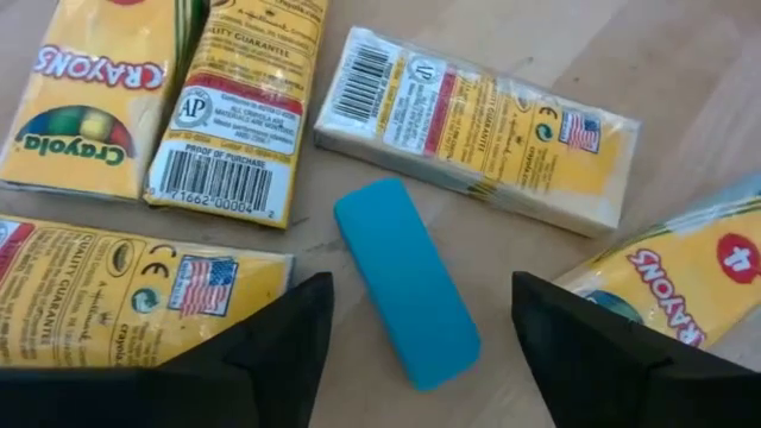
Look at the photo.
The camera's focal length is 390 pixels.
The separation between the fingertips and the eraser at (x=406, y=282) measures 18 millimeters.
